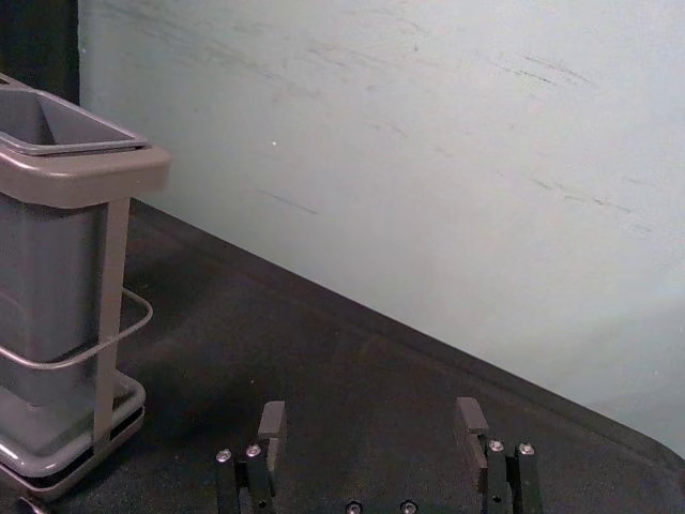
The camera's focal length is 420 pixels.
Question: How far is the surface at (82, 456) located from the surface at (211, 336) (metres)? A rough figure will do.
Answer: 0.13 metres

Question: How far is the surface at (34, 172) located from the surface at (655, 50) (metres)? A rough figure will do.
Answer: 0.67 metres

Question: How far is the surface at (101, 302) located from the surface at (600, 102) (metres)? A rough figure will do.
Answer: 0.63 metres

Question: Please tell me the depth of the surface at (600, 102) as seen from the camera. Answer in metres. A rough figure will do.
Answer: 0.56 metres

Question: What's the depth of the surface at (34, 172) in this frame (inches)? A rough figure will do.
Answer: 5 inches

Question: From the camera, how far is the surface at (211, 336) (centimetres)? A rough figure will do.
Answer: 33 centimetres

